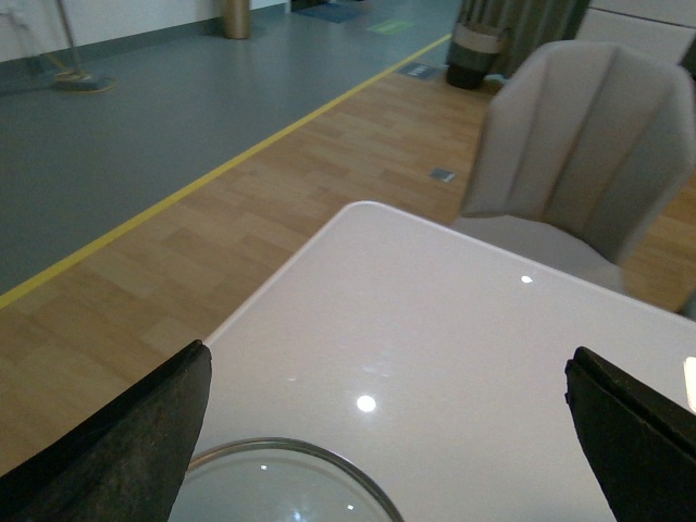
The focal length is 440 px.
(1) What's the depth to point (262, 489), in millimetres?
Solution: The camera is 352 millimetres from point (262, 489).
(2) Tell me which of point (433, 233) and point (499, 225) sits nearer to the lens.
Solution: Point (433, 233) is closest.
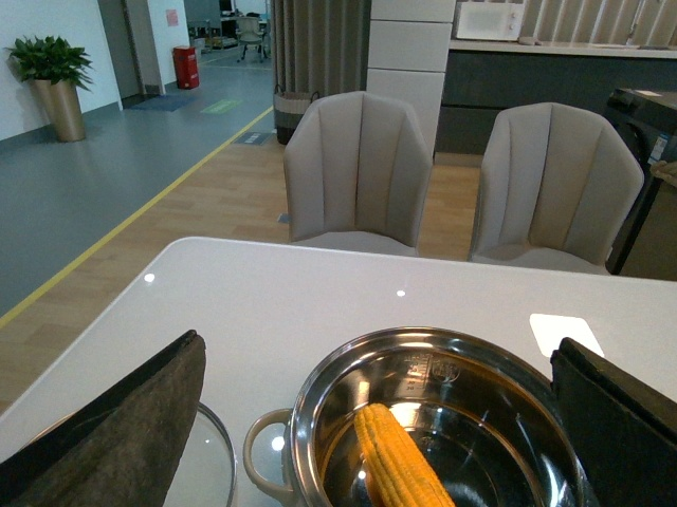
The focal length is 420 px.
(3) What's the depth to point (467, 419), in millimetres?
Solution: The camera is 415 millimetres from point (467, 419).
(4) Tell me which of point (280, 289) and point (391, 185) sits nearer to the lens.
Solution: Point (280, 289) is closest.
